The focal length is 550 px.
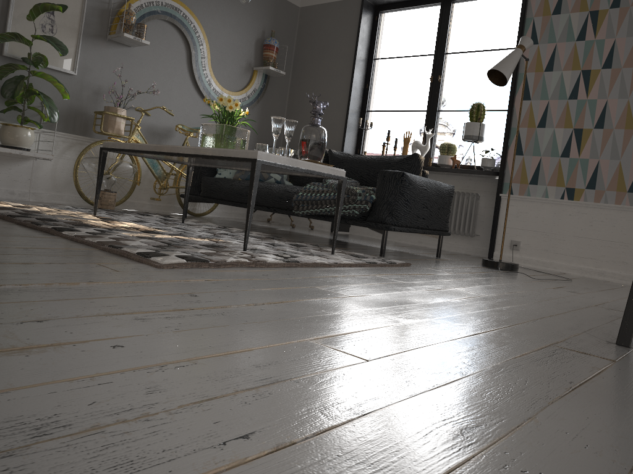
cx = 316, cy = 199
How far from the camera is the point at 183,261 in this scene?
198 centimetres

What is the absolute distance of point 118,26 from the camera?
483 cm

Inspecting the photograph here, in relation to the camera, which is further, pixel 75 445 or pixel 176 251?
pixel 176 251

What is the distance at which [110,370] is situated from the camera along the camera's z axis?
832 millimetres

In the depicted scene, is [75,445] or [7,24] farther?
[7,24]

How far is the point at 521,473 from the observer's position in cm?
67

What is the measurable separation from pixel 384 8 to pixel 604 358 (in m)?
5.32

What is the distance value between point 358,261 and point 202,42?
3559mm

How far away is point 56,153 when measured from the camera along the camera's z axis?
4.56 metres

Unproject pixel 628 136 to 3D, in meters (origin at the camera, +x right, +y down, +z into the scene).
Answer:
(2.43, -0.49, 4.25)

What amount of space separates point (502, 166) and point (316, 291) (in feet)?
11.3

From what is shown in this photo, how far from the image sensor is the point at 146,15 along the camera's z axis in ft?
16.5

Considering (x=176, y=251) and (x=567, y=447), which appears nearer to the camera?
(x=567, y=447)

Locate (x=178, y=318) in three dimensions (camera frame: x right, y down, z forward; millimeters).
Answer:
(-310, 266, 1226)

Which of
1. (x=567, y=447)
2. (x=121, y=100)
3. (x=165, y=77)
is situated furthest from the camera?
(x=165, y=77)

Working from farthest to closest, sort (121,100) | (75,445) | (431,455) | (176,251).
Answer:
1. (121,100)
2. (176,251)
3. (431,455)
4. (75,445)

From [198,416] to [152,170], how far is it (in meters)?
4.60

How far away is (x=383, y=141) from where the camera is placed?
42594 mm

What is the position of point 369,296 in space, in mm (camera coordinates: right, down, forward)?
(186, 338, 1904)

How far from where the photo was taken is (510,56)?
3.90 metres

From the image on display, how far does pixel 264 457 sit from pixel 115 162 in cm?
405

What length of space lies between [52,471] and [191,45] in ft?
17.4

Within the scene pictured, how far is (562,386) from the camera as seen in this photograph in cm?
109
